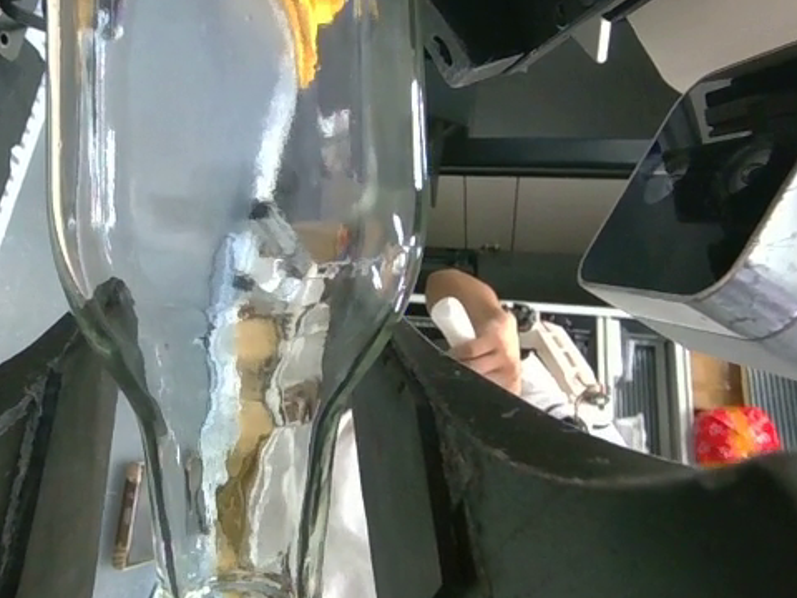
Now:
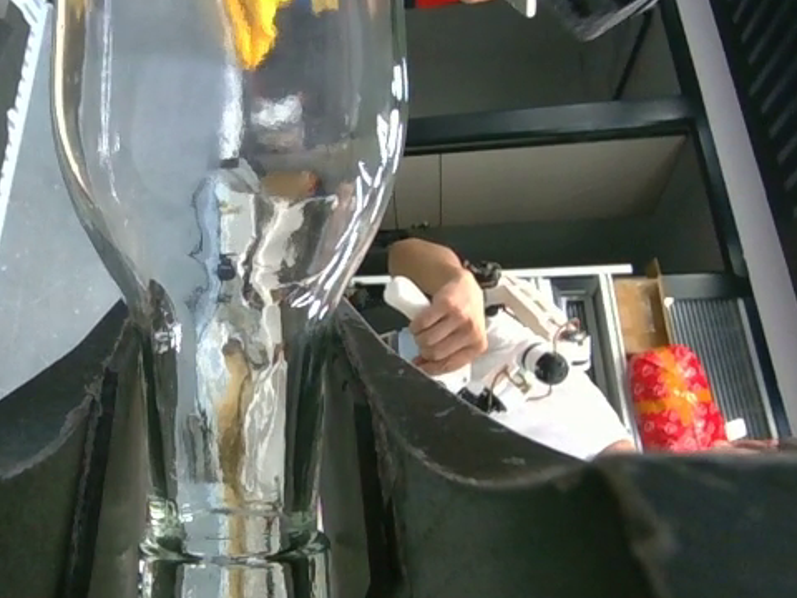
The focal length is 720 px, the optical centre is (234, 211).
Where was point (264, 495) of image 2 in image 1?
moved
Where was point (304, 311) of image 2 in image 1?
moved
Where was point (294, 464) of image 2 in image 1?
moved
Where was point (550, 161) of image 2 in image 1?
hidden
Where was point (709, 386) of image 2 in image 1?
hidden
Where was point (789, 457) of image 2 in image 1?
on the gripper
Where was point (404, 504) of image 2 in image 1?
on the gripper
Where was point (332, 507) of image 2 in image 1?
on the gripper
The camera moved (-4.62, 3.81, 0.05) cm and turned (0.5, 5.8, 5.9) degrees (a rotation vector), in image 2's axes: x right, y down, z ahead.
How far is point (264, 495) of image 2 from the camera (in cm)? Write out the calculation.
Same point in image 1: it moved, so can't triangulate
Estimated depth ≈ 10.8 cm
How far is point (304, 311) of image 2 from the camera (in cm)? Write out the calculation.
Same point in image 1: it moved, so can't triangulate
Estimated depth ≈ 11.1 cm
